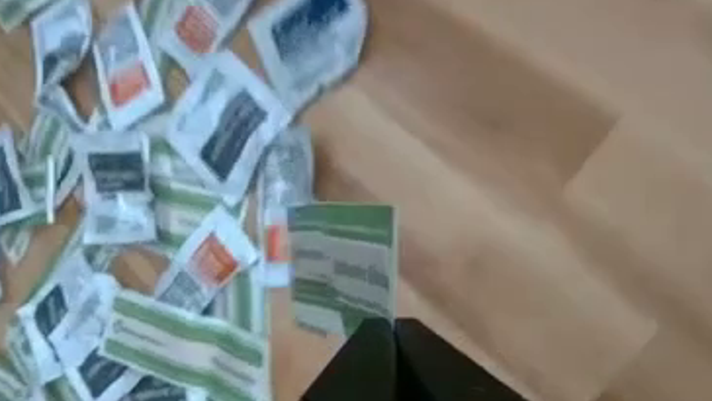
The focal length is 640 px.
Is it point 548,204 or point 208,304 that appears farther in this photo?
point 208,304

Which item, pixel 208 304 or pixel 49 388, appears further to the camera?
pixel 49 388

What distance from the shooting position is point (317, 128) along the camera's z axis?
0.848ft

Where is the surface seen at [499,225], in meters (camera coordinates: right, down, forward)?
(0.049, 0.009, 0.219)

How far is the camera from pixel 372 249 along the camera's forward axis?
0.381 feet

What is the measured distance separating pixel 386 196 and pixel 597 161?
75 millimetres

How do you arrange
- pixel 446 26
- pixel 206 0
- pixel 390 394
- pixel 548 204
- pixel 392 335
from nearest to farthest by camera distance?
1. pixel 390 394
2. pixel 392 335
3. pixel 548 204
4. pixel 446 26
5. pixel 206 0

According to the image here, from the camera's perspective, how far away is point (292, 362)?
251mm

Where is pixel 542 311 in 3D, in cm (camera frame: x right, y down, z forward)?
(6.1, 3.7, 20.9)

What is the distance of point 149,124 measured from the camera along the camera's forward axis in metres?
0.30

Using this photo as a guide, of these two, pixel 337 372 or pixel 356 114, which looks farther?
pixel 356 114

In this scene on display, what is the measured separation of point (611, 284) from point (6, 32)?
1.159 ft

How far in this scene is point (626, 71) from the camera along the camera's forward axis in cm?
20.6

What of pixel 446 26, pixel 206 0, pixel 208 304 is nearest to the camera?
pixel 446 26

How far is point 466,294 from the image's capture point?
22.1 centimetres

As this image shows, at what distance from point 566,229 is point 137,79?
21.1 cm

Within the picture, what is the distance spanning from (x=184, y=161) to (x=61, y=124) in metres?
0.09

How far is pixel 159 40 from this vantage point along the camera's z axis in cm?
30.4

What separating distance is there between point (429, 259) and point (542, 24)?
0.294ft

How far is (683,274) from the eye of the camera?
0.627 ft

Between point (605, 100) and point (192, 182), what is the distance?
0.568ft

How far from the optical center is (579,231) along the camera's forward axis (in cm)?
20.6

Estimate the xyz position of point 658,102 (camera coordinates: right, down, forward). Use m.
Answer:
(0.093, -0.030, 0.200)
